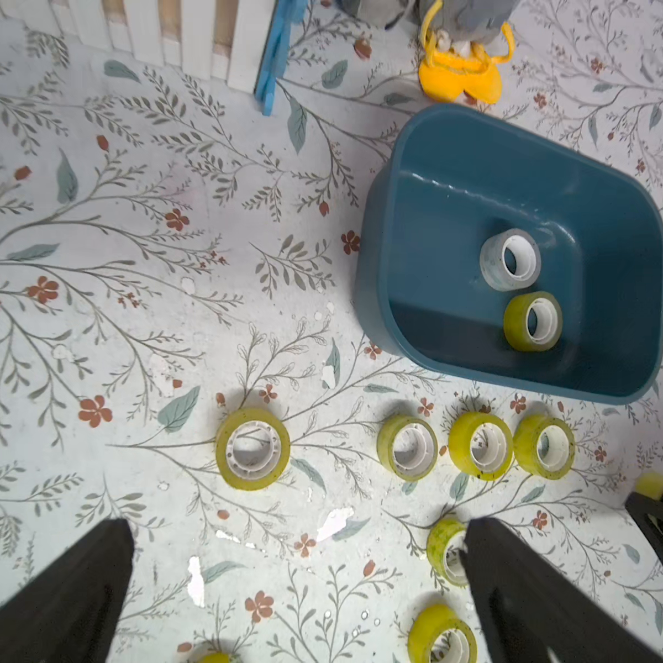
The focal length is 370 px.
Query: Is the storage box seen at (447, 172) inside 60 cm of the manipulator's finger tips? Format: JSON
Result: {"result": true}
